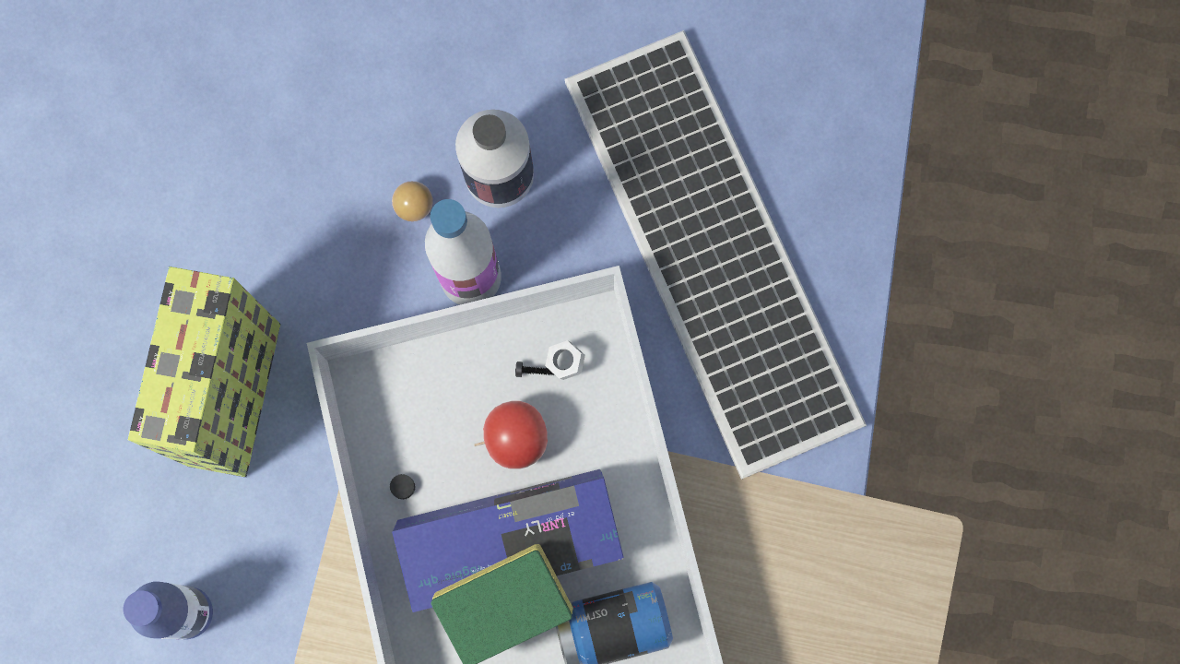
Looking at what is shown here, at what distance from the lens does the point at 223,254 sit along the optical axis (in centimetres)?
164.5

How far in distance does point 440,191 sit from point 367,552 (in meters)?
0.364

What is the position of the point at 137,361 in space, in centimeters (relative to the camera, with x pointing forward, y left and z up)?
(162.6, 44.1, -2.8)

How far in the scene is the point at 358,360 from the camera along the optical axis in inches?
63.74

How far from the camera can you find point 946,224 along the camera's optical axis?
256.9 centimetres

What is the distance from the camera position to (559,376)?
5.195 ft

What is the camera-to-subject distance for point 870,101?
1.666 m

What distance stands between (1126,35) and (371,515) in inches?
63.37

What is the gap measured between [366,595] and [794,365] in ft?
1.501

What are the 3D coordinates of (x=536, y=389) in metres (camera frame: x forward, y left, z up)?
(1.611, 0.051, -0.056)

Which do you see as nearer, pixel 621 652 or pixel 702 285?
pixel 621 652

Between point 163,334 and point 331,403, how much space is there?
0.202 metres

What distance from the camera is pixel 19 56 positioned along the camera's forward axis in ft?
5.535

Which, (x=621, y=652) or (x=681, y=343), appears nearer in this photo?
(x=621, y=652)

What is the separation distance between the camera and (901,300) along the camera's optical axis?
2.548m

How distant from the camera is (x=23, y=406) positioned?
1619mm
